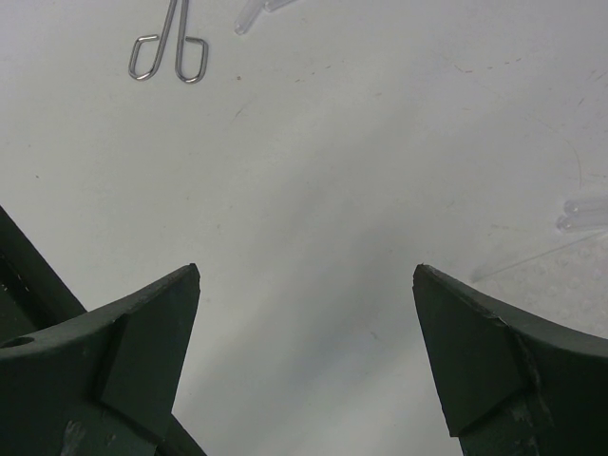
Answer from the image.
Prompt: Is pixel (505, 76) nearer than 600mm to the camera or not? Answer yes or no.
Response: yes

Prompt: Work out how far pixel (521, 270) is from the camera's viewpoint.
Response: Approximately 301mm.

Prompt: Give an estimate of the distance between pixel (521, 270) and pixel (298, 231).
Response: roughly 186mm

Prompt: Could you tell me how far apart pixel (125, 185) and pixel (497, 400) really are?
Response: It's about 347mm.

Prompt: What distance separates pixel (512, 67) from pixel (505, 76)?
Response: They're about 11mm apart.

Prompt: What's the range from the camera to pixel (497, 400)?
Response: Somewhere near 84mm.

